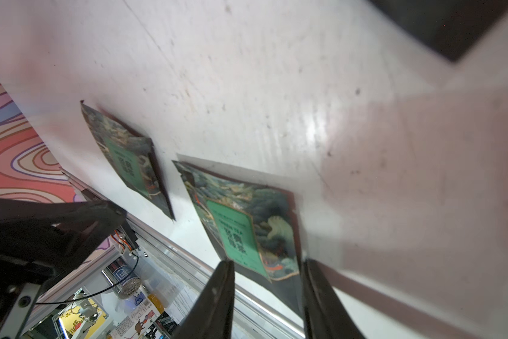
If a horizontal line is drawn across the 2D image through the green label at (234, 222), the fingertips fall below it.
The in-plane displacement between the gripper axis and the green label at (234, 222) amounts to 0.02 m to the left and 0.01 m up.
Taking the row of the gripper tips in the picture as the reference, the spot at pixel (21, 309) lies below it.
